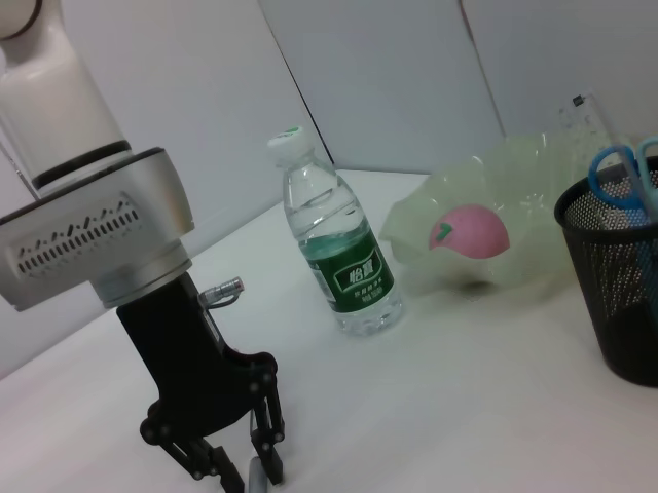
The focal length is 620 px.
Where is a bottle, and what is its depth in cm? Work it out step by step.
Position in the image: (325, 216)
Edge pixels: (283, 133), (380, 328)
Apparent span = sqrt((380 - 283)**2 + (328 - 133)**2) = 218 px
True span ~ 17.9 cm
Depth = focal length * true span / apparent span = 620 * 17.9 / 218 = 50.9 cm
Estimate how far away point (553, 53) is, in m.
0.548
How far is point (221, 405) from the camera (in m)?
0.372
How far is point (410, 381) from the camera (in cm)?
44.9
